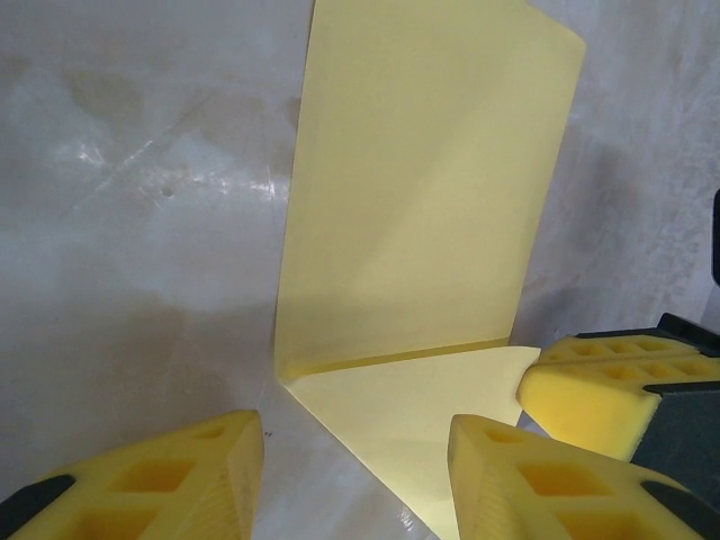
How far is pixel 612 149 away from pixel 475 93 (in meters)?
0.112

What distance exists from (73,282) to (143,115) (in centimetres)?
2.8

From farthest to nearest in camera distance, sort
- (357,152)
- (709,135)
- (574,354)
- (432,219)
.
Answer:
(709,135) > (574,354) > (432,219) > (357,152)

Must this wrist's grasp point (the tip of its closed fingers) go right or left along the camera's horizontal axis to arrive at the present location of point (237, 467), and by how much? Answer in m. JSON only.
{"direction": "left", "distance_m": 0.021}

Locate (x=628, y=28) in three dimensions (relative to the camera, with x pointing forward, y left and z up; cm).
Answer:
(17.5, -11.0, 9.8)

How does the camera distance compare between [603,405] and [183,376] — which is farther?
[603,405]

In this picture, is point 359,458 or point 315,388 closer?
point 315,388

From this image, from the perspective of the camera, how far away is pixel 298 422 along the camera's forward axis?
0.111 m

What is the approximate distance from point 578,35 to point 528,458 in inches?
5.76

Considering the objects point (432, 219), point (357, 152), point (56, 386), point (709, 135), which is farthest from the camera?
point (709, 135)

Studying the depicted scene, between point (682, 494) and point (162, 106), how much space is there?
0.096m

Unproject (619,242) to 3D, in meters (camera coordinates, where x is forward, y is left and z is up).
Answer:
(0.238, -0.145, 0.017)

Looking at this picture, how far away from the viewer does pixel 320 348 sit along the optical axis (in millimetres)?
108

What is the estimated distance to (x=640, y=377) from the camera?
0.466 ft

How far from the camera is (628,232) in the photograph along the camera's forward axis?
0.244m

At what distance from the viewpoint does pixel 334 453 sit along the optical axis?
0.123 meters

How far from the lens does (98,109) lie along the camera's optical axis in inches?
2.55

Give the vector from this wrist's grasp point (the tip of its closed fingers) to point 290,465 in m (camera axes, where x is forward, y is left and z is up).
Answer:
(0.019, 0.017, -0.015)

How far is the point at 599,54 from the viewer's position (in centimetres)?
16.5

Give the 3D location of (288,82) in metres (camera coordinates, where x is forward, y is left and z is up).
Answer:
(0.084, 0.012, 0.036)

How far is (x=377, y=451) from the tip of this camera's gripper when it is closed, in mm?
46

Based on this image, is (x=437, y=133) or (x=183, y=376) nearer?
(x=183, y=376)

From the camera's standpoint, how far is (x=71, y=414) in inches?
2.90

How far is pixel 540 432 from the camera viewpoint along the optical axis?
200 mm

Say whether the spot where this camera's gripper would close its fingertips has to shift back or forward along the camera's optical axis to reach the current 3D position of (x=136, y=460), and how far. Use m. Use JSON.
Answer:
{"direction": "back", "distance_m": 0.023}

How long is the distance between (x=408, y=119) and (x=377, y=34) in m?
0.021

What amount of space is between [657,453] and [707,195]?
0.316 m
